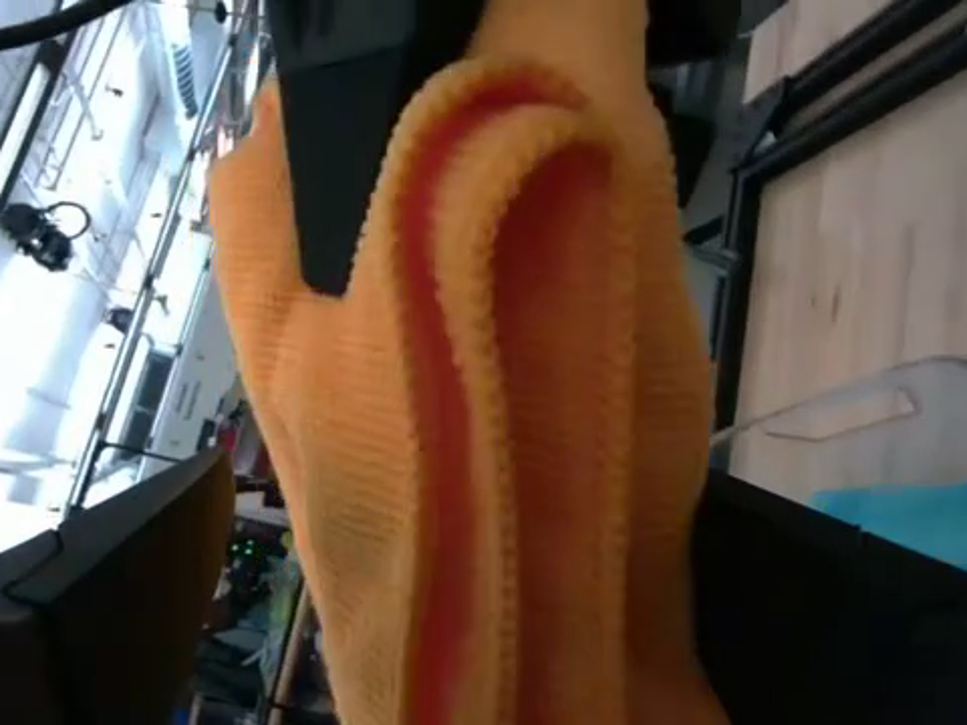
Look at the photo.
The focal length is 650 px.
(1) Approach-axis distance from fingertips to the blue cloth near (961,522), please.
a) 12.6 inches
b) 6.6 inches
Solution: b
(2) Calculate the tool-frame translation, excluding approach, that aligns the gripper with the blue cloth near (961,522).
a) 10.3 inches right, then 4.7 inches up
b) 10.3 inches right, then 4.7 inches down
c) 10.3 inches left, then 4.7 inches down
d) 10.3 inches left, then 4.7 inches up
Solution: b
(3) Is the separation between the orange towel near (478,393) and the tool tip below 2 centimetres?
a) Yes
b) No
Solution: b
